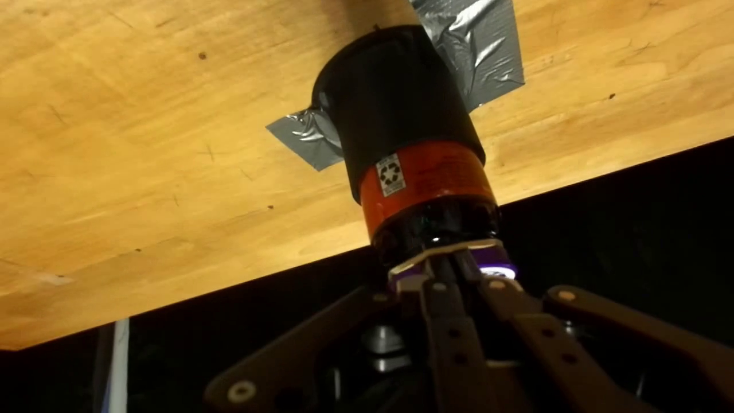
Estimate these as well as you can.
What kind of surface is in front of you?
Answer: It is a light, yellowish wooden surface with a few small dark specks.
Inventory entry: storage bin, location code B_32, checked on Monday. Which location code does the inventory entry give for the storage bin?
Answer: B_32
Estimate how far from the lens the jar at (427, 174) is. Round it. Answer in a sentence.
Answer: Measured from the camera, the jar at (427, 174) is 20 cm away.
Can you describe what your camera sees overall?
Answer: Your gripper is at a dark cylindrical object with an orange-red band, which meets a black sleeve or holder against a pale wooden surface. Pieces of silver tape are stuck to the wood on either side of the black part. Beyond the edge of the wood, the background is mostly black.
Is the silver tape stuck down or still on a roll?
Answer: Stuck down, in pieces
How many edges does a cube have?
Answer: A cube has twelve edges.
